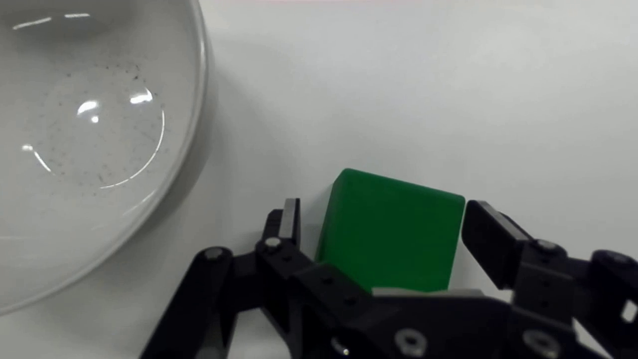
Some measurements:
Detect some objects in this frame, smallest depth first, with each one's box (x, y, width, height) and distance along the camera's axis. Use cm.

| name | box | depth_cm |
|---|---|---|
| green cube | [317, 169, 148, 123] | 14.7 |
| white bowl | [0, 0, 208, 313] | 18.8 |

